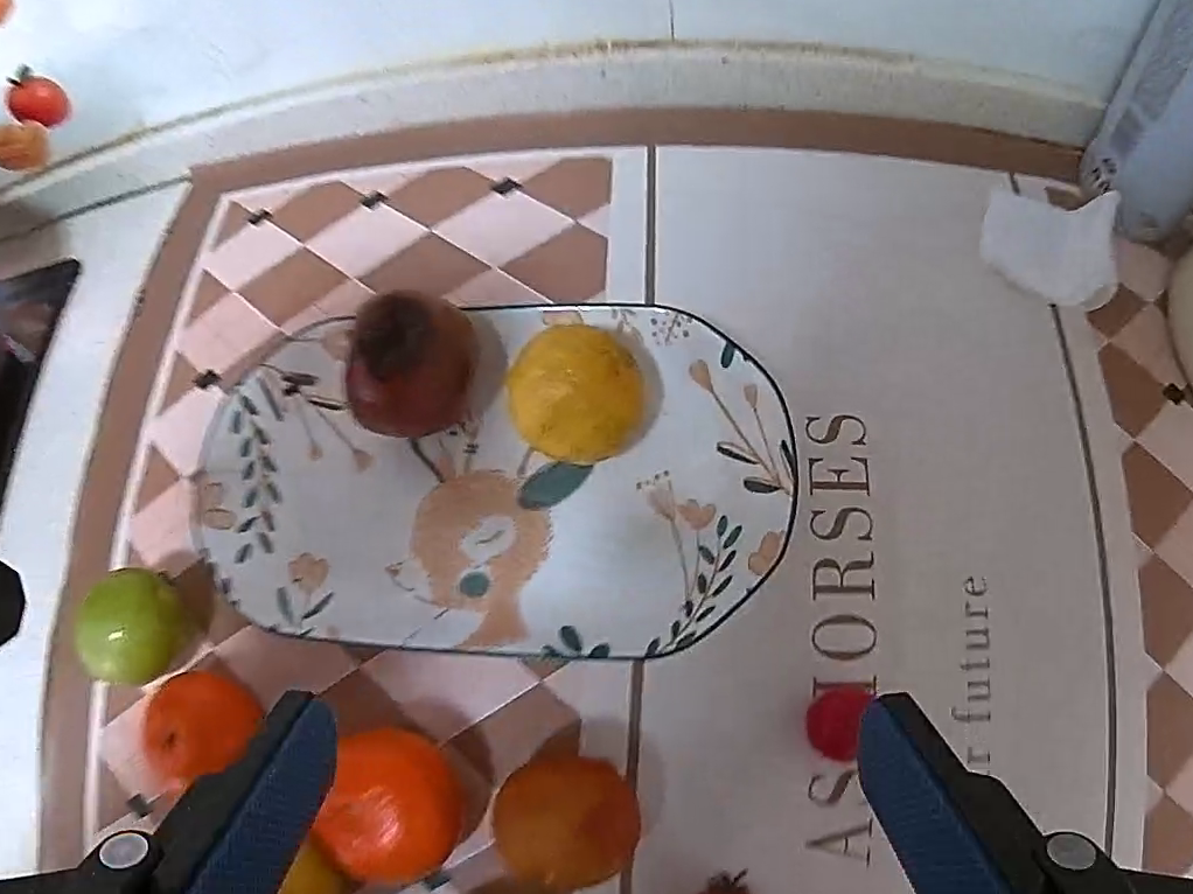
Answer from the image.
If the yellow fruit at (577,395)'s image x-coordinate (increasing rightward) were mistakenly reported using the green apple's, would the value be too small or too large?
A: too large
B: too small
B
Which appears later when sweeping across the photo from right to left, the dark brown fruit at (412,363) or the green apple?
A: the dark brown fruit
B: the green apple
B
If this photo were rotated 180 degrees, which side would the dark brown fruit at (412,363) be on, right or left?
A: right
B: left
A
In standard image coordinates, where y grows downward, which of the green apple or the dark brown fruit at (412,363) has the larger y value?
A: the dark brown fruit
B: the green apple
B
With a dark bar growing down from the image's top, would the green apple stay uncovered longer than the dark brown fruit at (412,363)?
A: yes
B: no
A
